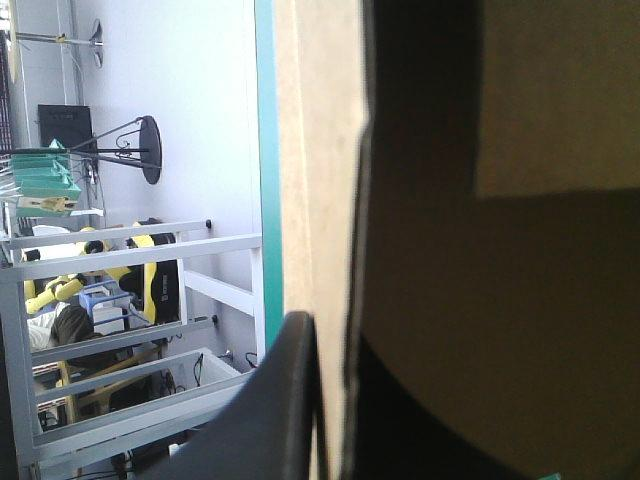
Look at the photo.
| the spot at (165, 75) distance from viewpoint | 3.25m |
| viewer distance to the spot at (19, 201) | 3.30m |
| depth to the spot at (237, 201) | 2.56m |
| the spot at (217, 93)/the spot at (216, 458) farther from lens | The spot at (217, 93) |
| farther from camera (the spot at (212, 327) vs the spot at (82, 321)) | The spot at (82, 321) |
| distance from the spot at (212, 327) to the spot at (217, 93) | 1.29m |
